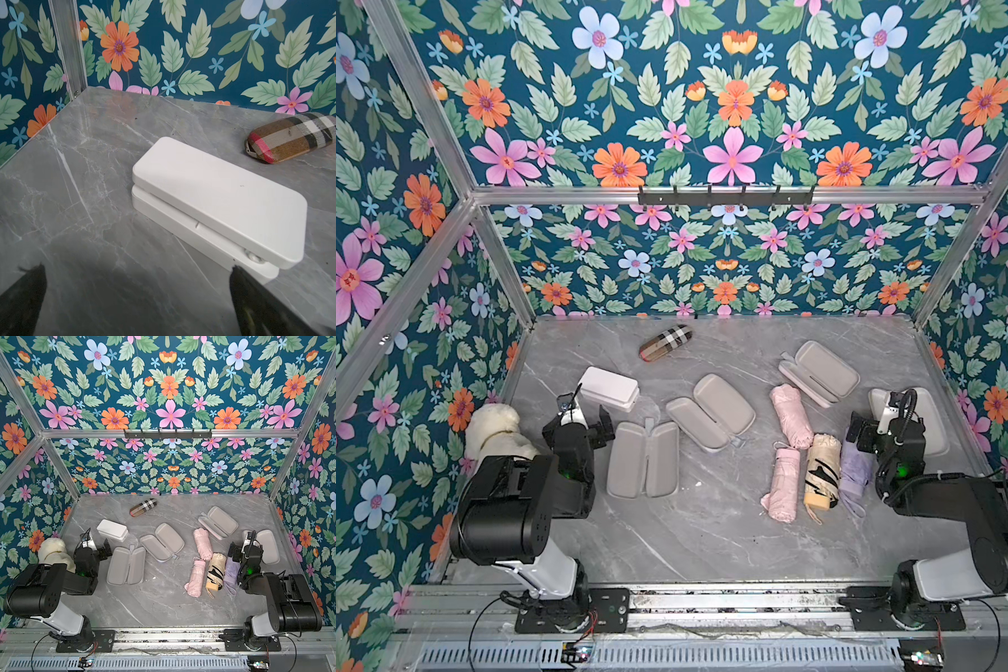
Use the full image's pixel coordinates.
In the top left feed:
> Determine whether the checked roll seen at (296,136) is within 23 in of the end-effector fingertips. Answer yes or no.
yes
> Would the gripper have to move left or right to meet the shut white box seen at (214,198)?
right
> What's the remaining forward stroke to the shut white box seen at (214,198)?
approx. 2.7 in
